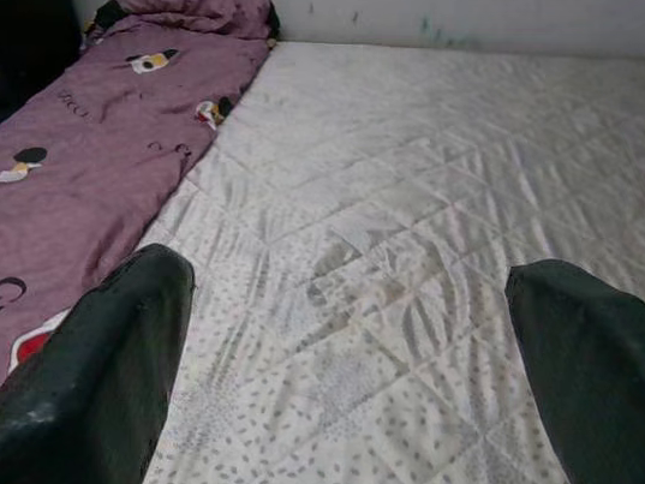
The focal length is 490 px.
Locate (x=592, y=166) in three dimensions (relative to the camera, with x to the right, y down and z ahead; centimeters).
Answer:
(49.3, -13.8, 91.0)

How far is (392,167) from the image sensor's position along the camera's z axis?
89.2 centimetres

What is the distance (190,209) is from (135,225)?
0.303ft

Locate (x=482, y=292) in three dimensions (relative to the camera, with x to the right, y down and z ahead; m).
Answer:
(0.212, 0.068, 0.658)

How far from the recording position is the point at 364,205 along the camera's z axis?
0.802 metres

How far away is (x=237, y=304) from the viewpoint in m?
0.636

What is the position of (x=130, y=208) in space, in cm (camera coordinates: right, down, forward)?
(-29.7, -5.2, 75.2)

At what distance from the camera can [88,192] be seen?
786 millimetres

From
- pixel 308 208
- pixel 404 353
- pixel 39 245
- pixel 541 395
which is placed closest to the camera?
pixel 541 395

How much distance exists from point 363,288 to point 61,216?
0.464 m

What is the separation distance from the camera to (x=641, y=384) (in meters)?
0.064

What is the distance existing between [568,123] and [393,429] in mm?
818

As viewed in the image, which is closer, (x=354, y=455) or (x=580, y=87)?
(x=354, y=455)

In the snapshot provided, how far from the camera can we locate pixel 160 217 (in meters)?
0.770

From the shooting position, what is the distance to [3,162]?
86.7cm

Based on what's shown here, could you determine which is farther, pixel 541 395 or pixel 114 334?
pixel 541 395

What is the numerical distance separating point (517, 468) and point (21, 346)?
21.51 inches

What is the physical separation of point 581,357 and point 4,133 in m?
1.117

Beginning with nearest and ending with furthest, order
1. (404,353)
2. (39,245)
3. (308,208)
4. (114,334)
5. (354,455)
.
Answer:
(114,334) → (354,455) → (404,353) → (39,245) → (308,208)

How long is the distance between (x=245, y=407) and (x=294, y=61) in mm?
981

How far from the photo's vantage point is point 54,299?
0.606 meters

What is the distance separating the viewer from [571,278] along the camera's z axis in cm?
8.9
